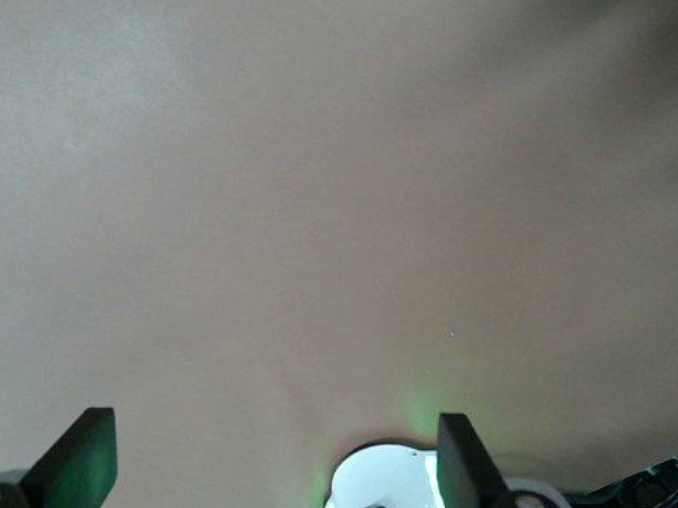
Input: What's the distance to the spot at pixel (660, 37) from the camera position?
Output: 53.3 centimeters from the camera.
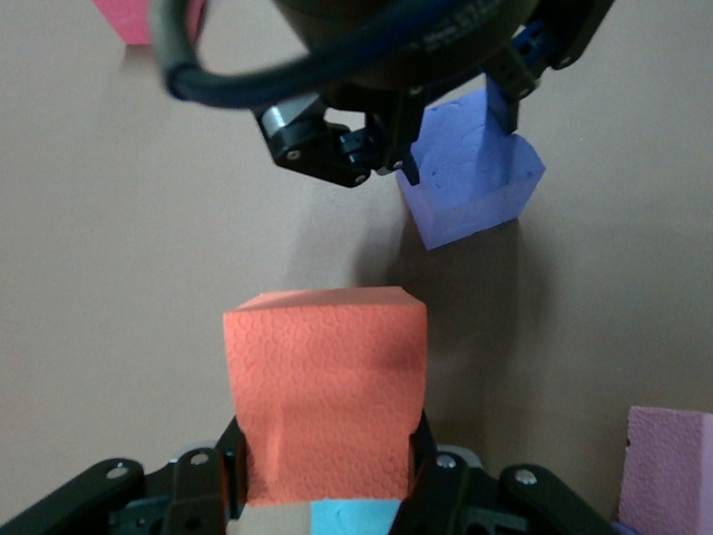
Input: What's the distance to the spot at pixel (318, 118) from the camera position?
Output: 16.3 centimeters from the camera.
